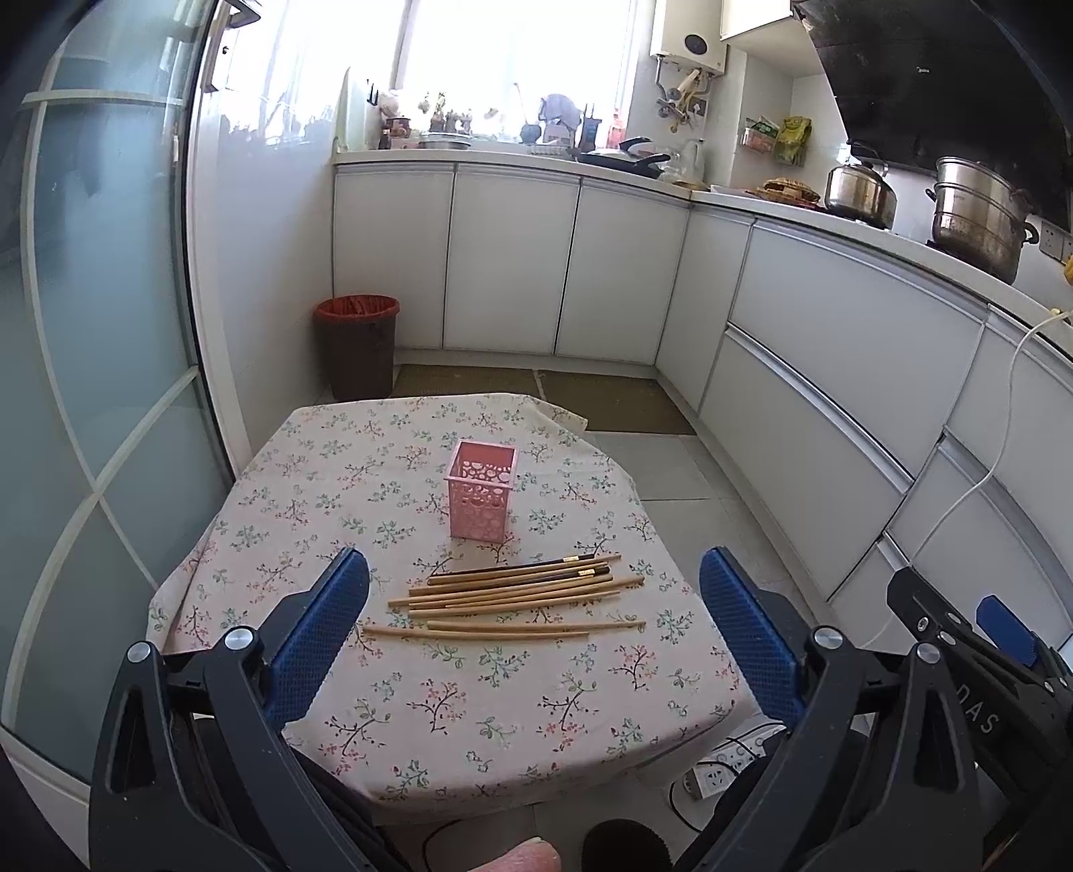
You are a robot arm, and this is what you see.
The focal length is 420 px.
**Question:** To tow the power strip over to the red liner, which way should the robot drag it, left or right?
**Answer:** left

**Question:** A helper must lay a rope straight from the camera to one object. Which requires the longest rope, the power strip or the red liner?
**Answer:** the red liner

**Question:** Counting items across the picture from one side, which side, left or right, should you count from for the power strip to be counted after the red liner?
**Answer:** left

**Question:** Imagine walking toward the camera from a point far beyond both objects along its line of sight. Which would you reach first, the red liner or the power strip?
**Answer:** the red liner

